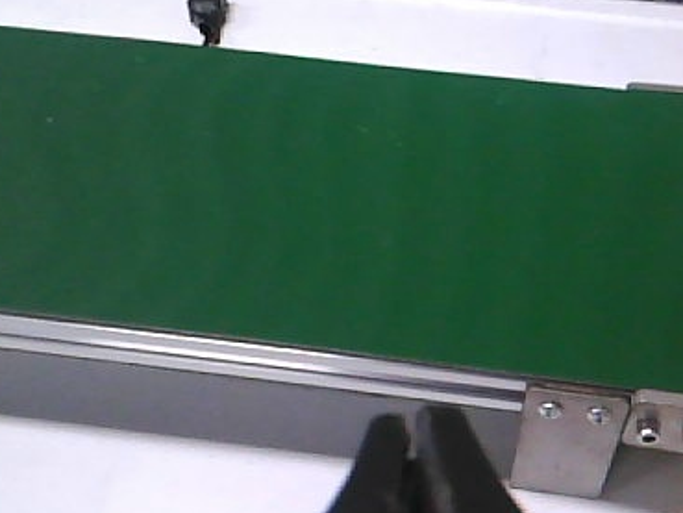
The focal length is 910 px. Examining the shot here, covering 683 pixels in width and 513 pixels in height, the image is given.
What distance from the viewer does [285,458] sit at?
35.2 centimetres

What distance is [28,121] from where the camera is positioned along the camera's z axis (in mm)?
375

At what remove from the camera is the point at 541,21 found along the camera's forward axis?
51.9 cm

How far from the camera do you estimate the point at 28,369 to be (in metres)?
0.337

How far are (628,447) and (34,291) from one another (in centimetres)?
22.3

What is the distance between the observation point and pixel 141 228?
337mm

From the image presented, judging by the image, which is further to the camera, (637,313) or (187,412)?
(187,412)

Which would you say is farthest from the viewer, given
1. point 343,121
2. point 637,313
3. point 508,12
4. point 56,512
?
point 508,12

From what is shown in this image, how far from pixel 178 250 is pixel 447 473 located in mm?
246

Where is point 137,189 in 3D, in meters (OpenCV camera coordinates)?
(-0.076, -0.025, 0.349)

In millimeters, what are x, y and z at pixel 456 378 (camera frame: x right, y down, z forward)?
(37, 40, 294)

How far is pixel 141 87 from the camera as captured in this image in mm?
386

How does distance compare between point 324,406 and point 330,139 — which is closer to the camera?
point 324,406

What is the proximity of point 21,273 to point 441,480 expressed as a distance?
0.263 meters

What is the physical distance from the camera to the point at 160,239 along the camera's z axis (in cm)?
33.3

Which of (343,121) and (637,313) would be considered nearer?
(637,313)

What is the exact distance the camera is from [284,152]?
359 mm

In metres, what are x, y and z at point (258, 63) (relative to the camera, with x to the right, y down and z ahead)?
(-0.036, -0.083, 0.393)

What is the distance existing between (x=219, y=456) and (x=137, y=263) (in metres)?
0.083

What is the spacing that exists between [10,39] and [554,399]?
28.1 cm

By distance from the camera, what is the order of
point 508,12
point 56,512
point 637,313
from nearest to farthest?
point 637,313 < point 56,512 < point 508,12

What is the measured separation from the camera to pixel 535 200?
0.337 m

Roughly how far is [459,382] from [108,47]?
220 mm
